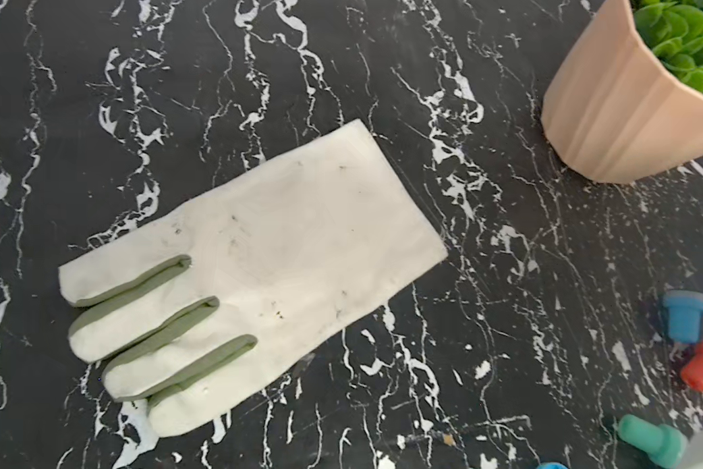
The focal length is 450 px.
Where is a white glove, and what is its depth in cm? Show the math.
Position in the image: (274, 248)
Edges: (101, 361), (413, 201)
Size in pixels = √((413 - 101)² + (361 - 201)²) = 351 px
Real size ≈ 24.8 cm
Depth = focal length × real size / size in pixels = 450 × 24.8 / 351 = 31.8 cm
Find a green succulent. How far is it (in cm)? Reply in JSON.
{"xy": [685, 23], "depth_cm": 29.2}
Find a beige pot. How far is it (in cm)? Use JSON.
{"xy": [644, 115], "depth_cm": 30.4}
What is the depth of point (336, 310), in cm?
32.2
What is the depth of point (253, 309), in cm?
31.2
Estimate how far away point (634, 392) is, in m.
0.333
